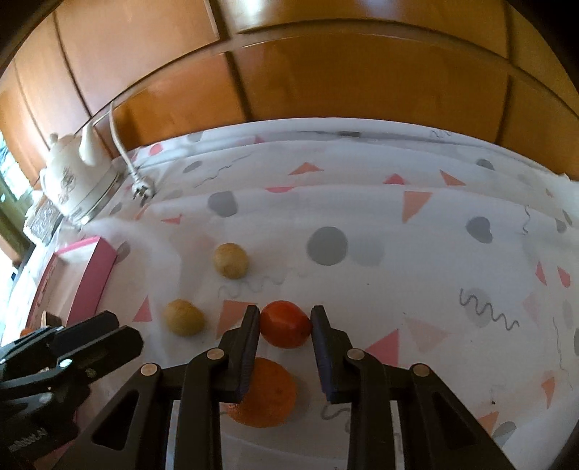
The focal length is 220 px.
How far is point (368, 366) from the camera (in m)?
0.068
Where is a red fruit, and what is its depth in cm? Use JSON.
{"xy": [285, 329], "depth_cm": 10.8}
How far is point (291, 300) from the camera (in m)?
0.146
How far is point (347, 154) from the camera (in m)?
0.220
